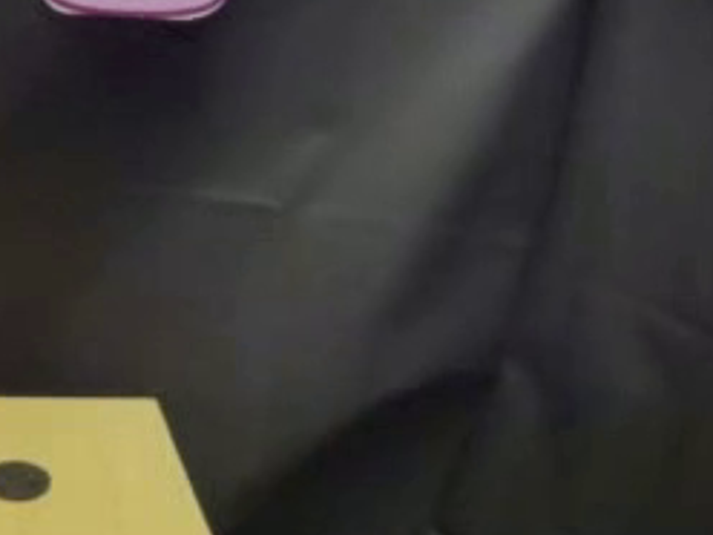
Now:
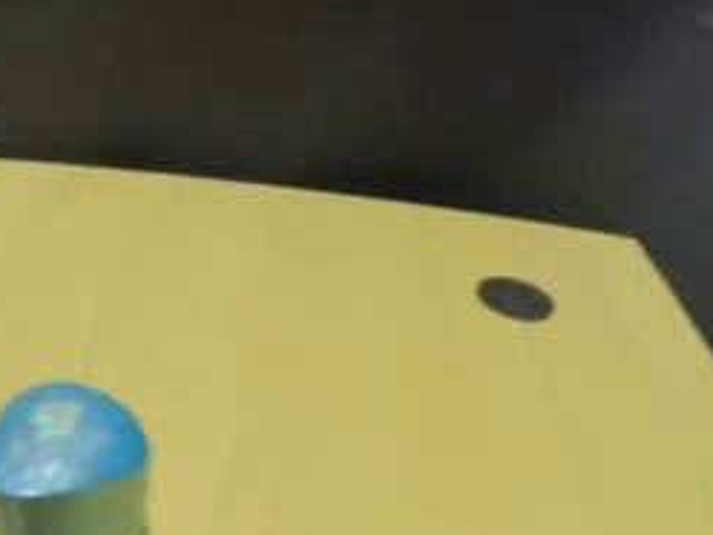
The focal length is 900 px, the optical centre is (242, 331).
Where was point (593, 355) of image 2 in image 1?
[79, 526]
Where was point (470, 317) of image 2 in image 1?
out of view
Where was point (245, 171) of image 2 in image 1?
out of view
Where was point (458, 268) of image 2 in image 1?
out of view
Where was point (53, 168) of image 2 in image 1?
out of view
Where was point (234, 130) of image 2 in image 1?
out of view
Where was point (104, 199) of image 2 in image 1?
out of view
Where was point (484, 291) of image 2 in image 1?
out of view
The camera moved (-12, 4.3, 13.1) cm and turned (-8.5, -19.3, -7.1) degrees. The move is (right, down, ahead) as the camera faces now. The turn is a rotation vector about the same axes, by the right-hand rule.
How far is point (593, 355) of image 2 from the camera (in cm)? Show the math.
Match in image 1: (79, 526)
Lens distortion: too large to triangulate
Estimated depth ≈ 54.1 cm
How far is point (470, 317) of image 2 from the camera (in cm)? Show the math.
Match in image 1: out of view, so can't triangulate
Estimated depth ≈ 56.9 cm
